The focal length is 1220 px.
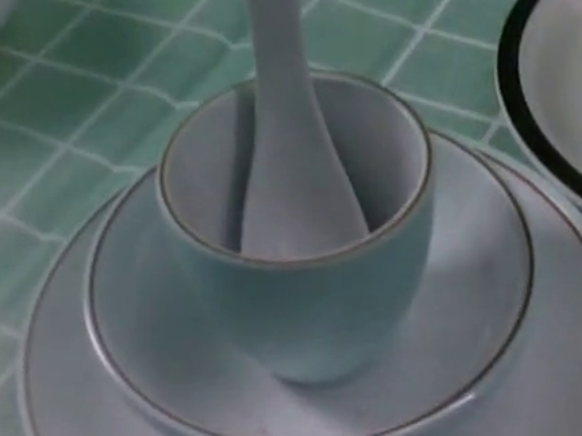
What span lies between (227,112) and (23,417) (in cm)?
10.8

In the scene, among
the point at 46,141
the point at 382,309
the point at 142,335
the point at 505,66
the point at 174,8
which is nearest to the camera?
the point at 382,309

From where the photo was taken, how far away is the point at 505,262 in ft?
1.151

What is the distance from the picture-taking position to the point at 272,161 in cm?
34.9

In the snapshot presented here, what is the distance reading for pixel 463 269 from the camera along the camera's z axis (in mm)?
365

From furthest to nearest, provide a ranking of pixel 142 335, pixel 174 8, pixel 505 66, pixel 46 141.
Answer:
1. pixel 174 8
2. pixel 46 141
3. pixel 505 66
4. pixel 142 335

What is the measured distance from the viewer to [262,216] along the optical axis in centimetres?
35.4

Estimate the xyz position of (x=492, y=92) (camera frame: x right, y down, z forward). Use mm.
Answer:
(76, -48, 463)

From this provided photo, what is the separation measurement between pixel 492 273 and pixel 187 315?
9.3cm

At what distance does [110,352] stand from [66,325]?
0.057 meters

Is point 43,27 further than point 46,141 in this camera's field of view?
Yes

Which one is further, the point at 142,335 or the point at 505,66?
the point at 505,66

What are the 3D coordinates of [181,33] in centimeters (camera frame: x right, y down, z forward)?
(-4.6, -7.8, 50.8)

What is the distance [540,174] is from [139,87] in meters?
0.168

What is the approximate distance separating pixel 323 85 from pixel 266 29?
2.6cm

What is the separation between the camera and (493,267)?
35.4cm

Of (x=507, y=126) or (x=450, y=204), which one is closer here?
(x=450, y=204)

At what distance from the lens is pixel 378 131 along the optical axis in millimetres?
340

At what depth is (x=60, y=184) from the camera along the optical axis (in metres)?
0.455

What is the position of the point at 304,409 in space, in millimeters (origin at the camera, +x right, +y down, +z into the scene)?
(4, 57, 367)

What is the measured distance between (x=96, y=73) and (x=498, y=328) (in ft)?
0.749

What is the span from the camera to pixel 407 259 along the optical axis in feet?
1.031

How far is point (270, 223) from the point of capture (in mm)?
355
